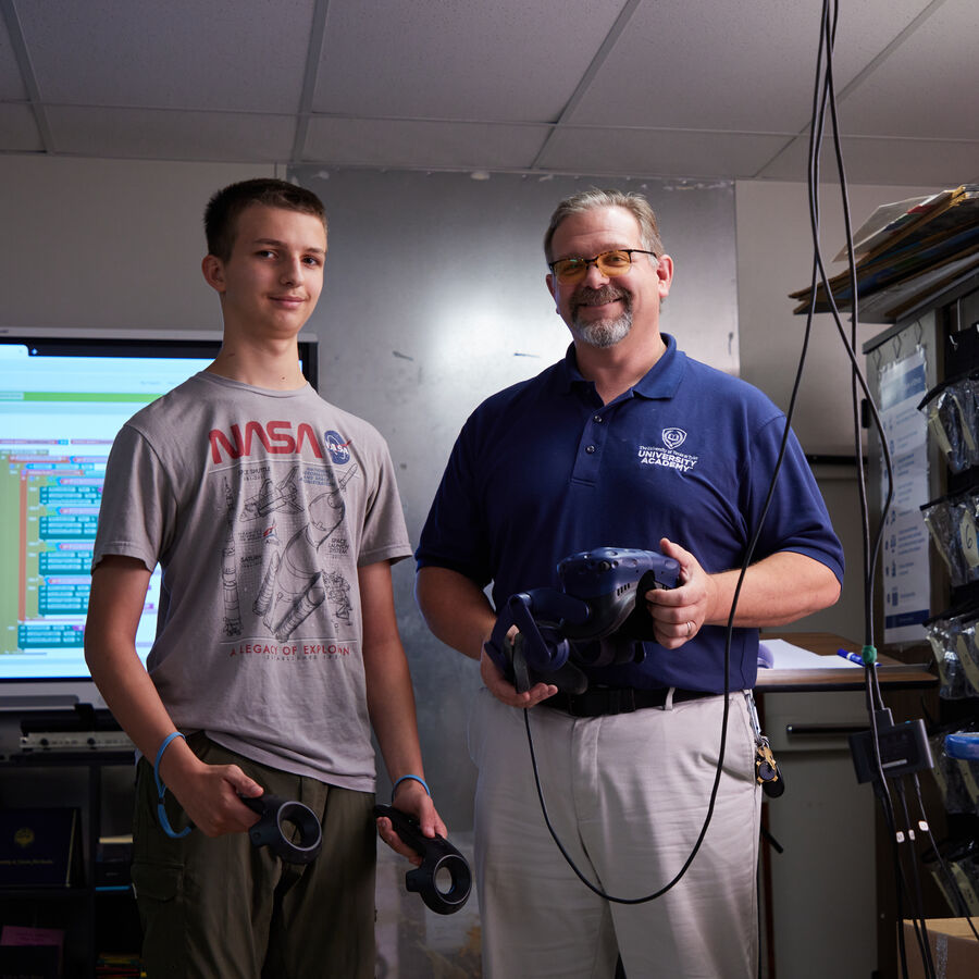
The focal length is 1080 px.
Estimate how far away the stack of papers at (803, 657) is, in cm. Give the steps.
Edges: (758, 666), (861, 667)
Actual size: about 24.9 cm
Apparent size = sqrt((861 - 758)^2 + (667 - 666)^2) = 103 px
Distance from the camera = focal length * actual size / apparent size = 1080 * 24.9 / 103 = 261.1 cm
